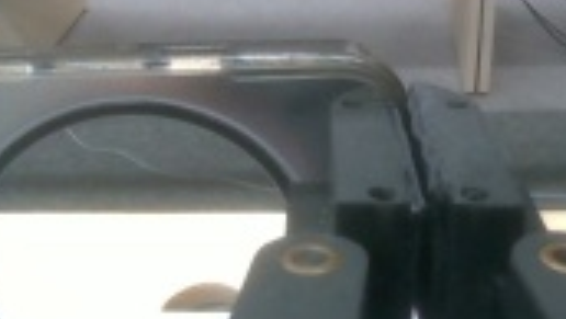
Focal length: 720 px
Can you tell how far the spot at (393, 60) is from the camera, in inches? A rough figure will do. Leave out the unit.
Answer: 74
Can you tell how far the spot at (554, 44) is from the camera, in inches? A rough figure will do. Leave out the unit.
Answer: 72
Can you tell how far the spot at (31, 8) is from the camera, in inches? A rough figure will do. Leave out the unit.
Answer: 74
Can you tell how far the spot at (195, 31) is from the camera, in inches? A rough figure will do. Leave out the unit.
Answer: 82
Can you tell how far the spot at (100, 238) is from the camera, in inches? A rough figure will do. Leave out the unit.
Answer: 18
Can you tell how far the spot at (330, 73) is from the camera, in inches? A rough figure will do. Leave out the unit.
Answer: 5
